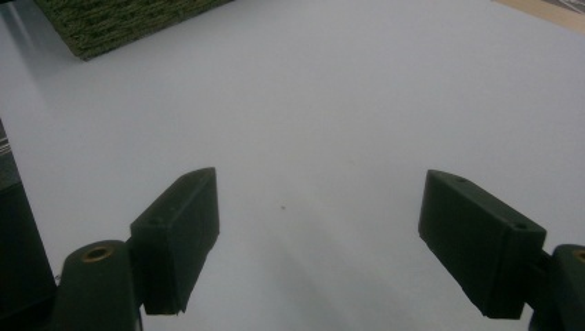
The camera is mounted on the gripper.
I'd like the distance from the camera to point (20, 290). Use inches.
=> ~7.0 inches.
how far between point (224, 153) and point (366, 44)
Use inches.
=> ~7.5 inches.
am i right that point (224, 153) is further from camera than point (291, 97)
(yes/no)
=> No.
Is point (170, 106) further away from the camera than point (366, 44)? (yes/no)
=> No.
